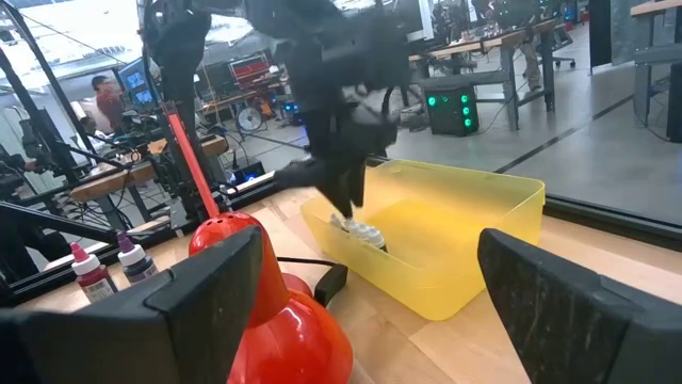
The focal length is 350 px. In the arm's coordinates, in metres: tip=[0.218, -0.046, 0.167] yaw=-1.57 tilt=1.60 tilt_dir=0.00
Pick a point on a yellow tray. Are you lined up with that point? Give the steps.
Yellow tray: at (432, 203)
Where the gripper would land, going straight down: below the picture
Offset right in the picture ~ 0.079 m
Offset up in the picture ~ 0.380 m
Picture right, in the arm's axes = (cos(yaw), sin(yaw)) = (cos(-1.57), sin(-1.57)) = (0.001, -1.000)
Picture up, in the arm's axes = (-sin(yaw), cos(yaw)) = (1.000, 0.001)
Move = offset right * picture right + offset up * picture up = 0.079 * (0.001, -1.000) + 0.380 * (1.000, 0.001) = (0.380, -0.079) m
Target = tip + move = (0.218, -0.046) + (0.380, -0.079) = (0.598, -0.125) m
Length of the move = sqrt(0.380**2 + (-0.079)**2) = 0.388 m
Lined up (within 0.02 m)? 0.388 >= 0.02, so no
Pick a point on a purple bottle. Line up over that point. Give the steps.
Purple bottle: at (135, 260)
Where the gripper would land, going straight down: below the picture
Offset right in the picture ~ -0.304 m
Offset up in the picture ~ 0.278 m
Picture right, in the arm's axes = (cos(yaw), sin(yaw)) = (cos(-1.57), sin(-1.57)) = (0.001, -1.000)
Picture up, in the arm's axes = (-sin(yaw), cos(yaw)) = (1.000, 0.001)
Move = offset right * picture right + offset up * picture up = -0.304 * (0.001, -1.000) + 0.278 * (1.000, 0.001) = (0.278, 0.304) m
Target = tip + move = (0.218, -0.046) + (0.278, 0.304) = (0.496, 0.258) m
Length of the move = sqrt(0.278**2 + 0.304**2) = 0.412 m
Lined up before moving (within 0.02 m)? 0.412 >= 0.02, so no
